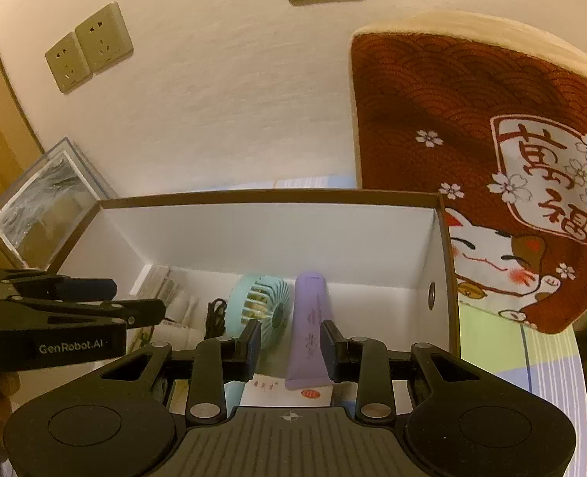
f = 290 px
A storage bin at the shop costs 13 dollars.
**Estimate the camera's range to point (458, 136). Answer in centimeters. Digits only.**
14.9

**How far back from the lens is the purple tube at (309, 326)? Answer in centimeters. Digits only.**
21.8

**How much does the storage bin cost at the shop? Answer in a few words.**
13 dollars

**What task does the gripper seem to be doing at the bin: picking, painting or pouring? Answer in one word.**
Picking

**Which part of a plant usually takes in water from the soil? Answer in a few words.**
The roots

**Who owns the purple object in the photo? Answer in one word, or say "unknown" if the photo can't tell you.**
Unknown

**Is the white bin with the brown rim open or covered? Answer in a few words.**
It is open.

